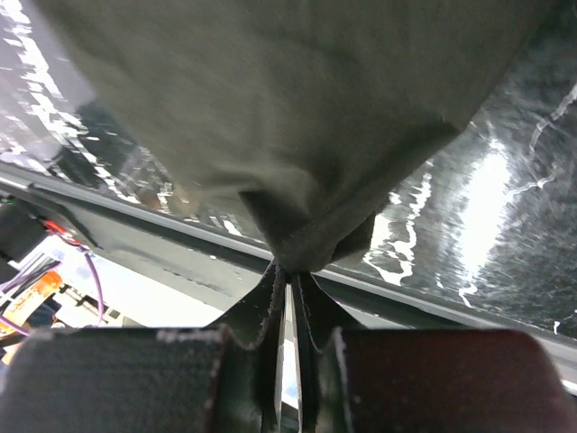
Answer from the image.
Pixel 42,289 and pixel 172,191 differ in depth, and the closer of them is pixel 172,191.
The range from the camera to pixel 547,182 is 10.5 cm.
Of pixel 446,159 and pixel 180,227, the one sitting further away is pixel 180,227.
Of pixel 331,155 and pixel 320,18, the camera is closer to pixel 320,18.
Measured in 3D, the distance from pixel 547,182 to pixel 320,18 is 8.3 cm.
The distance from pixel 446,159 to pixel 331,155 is 4.3 cm.
